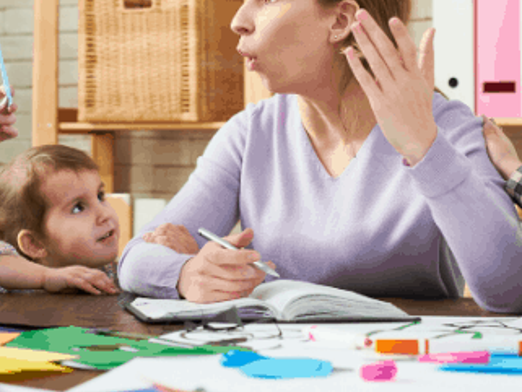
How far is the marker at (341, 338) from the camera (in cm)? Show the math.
Edges: (308, 337), (367, 337)
Actual size across the view ≈ 5.3 cm
Size in the image = 367 - 308 = 59 px
Focal length ≈ 1020 px
Depth = focal length * actual size / size in the image = 1020 * 5.3 / 59 = 91.6 cm
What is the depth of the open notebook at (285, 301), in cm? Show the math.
Edges: (124, 306), (396, 306)
Actual size across the view ≈ 28.1 cm
Size in the image = 396 - 124 = 272 px
Depth = focal length * actual size / size in the image = 1020 * 28.1 / 272 = 105.4 cm
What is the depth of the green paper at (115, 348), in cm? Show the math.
Edges: (29, 329), (213, 354)
Actual size across the view ≈ 16.1 cm
Size in the image = sqrt((213 - 29)^2 + (354 - 329)^2) = 186 px
Depth = focal length * actual size / size in the image = 1020 * 16.1 / 186 = 88.3 cm
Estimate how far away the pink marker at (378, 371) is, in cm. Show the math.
Edges: (359, 374), (397, 368)
Actual size across the view ≈ 2.9 cm
Size in the image = sqrt((397 - 359)^2 + (374 - 368)^2) = 38 px
Depth = focal length * actual size / size in the image = 1020 * 2.9 / 38 = 77.8 cm
